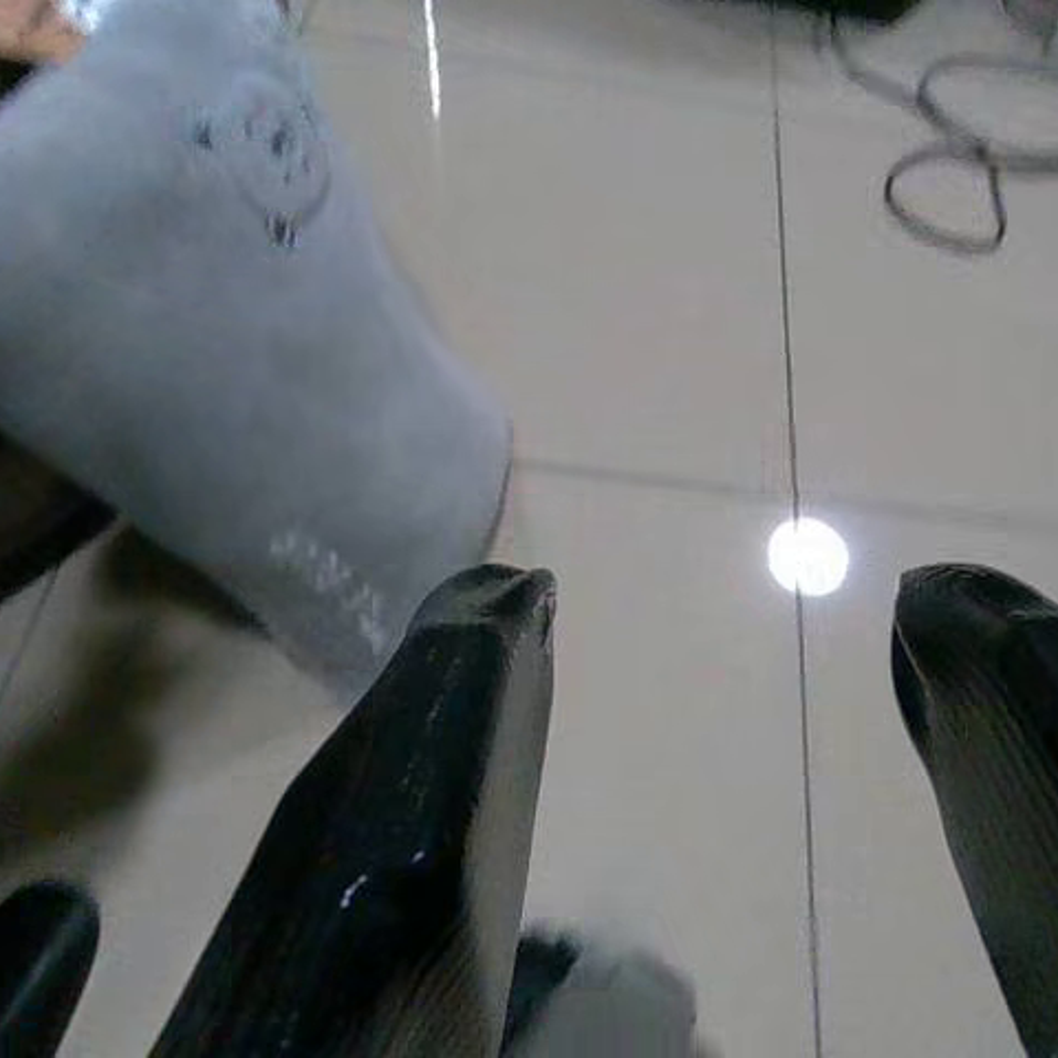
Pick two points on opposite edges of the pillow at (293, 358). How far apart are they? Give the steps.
Physical size ≈ 37.3 cm
Edges: (6, 99), (487, 533)
Size in pixels = sqrt((487 - 6)^2 + (533 - 99)^2) = 648 px
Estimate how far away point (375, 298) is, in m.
0.530
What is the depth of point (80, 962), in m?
0.567
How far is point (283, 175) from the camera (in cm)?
45.5
